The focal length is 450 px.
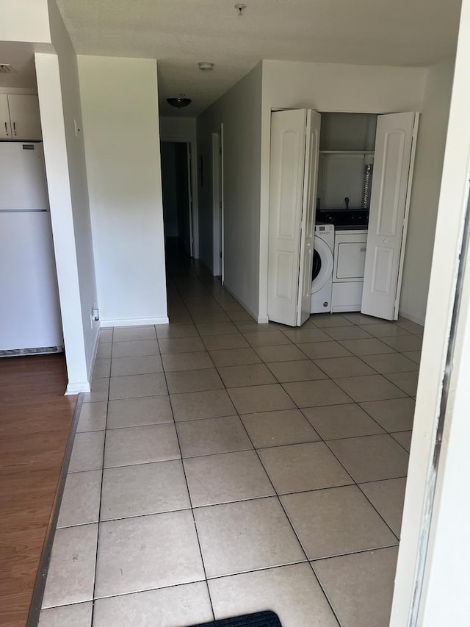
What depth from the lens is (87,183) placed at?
4027mm

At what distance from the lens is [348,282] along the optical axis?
15.9 ft

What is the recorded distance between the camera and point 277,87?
3.98 meters

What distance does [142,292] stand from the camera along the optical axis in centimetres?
444

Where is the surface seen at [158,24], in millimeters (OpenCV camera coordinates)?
(-515, -1937, 3031)

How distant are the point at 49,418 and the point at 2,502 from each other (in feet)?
2.51

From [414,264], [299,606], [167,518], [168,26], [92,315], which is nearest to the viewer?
[299,606]

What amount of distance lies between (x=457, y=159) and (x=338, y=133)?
16.3ft

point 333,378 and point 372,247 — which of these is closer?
point 333,378

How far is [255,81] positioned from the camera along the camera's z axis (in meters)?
4.13

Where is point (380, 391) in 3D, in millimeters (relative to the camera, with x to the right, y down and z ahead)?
(987, 530, 3074)

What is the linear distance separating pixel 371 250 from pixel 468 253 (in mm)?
4169

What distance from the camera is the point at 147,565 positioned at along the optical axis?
1.67 m

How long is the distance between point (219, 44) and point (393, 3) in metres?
1.32

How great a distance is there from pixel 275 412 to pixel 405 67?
11.4ft

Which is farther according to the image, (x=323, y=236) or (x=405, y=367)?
(x=323, y=236)

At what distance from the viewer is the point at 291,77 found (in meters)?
4.00

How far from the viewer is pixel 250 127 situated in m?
4.41

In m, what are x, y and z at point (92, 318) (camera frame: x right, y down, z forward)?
(-1.19, 0.04, 3.76)

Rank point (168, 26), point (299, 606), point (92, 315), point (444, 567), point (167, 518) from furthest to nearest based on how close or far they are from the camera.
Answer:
point (92, 315)
point (168, 26)
point (167, 518)
point (299, 606)
point (444, 567)

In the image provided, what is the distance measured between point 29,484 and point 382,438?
72.0 inches

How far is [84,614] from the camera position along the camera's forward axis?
1.48 metres

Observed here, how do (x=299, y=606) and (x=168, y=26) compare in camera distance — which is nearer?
(x=299, y=606)
